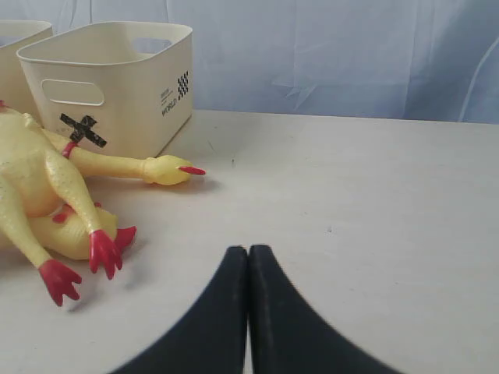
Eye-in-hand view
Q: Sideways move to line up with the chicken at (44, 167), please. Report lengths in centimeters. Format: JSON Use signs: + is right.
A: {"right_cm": -18.9}
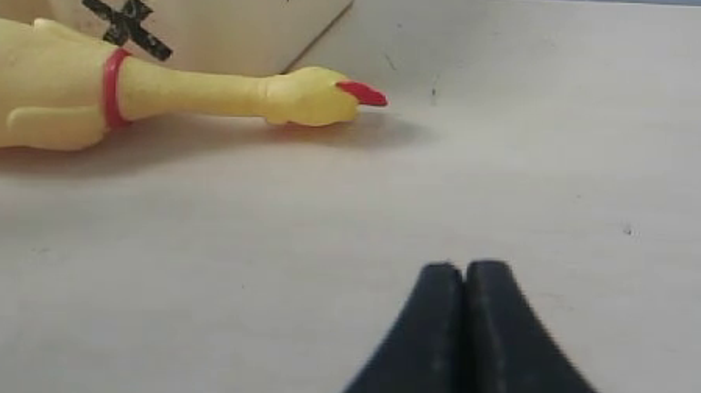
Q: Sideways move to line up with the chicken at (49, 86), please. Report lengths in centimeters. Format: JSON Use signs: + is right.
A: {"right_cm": -23.6}
